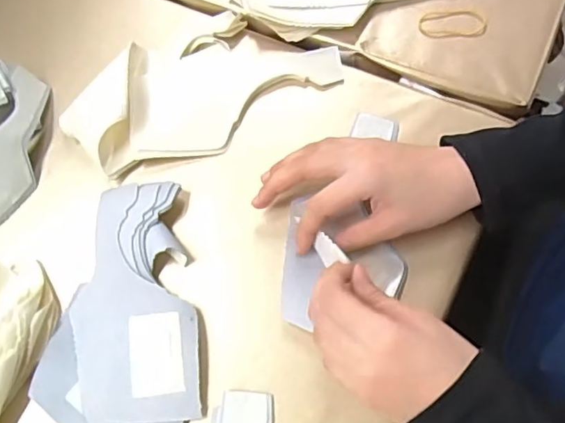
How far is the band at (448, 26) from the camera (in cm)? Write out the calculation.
Edge pixels: (417, 26), (486, 22)
True size ≈ 5.8 cm
Size in pixels = sqrt((486 - 417)^2 + (26 - 22)^2) = 69 px
Focal length ≈ 550 px
Distance = focal length * true size / size in pixels = 550 * 5.8 / 69 = 46.2 cm
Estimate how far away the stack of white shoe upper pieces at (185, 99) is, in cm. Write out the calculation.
Edge pixels: (59, 127), (341, 58)
True size ≈ 24.3 cm
Size in pixels = sqrt((341 - 59)^2 + (127 - 58)^2) = 290 px
Distance = focal length * true size / size in pixels = 550 * 24.3 / 290 = 46.1 cm
